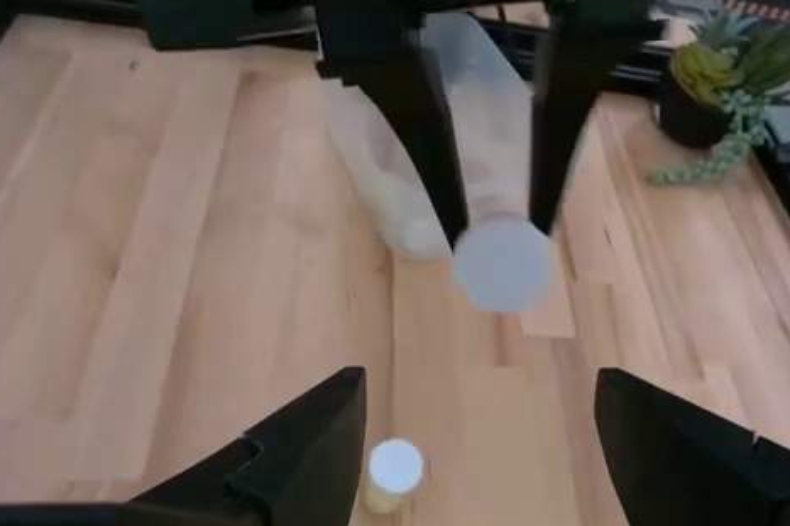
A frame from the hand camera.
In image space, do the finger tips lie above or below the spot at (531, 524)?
Above.
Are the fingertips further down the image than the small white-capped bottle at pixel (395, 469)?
No.
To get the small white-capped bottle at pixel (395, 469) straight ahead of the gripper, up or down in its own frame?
Down.
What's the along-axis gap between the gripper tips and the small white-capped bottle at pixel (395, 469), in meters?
0.121 meters.
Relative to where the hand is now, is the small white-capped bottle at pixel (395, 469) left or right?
Left.
